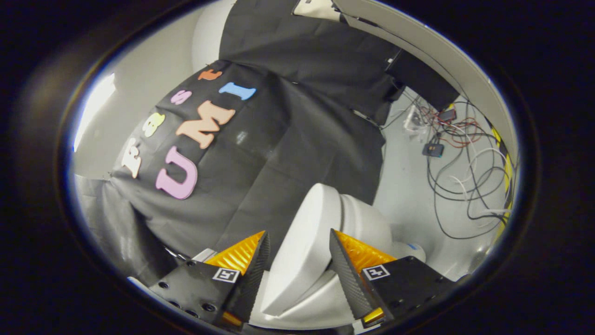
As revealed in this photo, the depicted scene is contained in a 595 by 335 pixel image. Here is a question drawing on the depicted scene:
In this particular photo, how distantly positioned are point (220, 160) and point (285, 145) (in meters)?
0.42

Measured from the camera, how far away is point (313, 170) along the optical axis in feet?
3.02

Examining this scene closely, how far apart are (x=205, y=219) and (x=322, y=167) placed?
31.02 inches

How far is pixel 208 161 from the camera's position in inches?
31.23

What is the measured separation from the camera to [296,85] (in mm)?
1090

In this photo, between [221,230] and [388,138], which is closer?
[221,230]

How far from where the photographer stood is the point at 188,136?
0.78 metres

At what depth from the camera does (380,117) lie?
1.23 meters

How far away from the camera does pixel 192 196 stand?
2.372 feet

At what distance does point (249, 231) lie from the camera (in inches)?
28.78

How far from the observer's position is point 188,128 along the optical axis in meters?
0.79

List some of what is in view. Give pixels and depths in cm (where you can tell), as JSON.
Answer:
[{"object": "seat", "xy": [316, 304]}, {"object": "white toilet lid", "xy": [302, 242]}, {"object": "grey floor", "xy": [409, 186], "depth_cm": 65.2}, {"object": "black cloth wall", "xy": [288, 139], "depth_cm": 96.8}, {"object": "black box", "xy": [420, 79]}]

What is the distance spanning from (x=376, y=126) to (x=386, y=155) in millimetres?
361

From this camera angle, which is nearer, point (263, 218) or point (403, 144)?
point (263, 218)

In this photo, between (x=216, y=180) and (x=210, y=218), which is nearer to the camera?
(x=210, y=218)

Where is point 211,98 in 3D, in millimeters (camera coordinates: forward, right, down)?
(884, -682, -655)

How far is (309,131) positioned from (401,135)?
692 millimetres

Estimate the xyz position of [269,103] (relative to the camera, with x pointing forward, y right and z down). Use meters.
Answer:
(1.001, -0.230, -0.588)
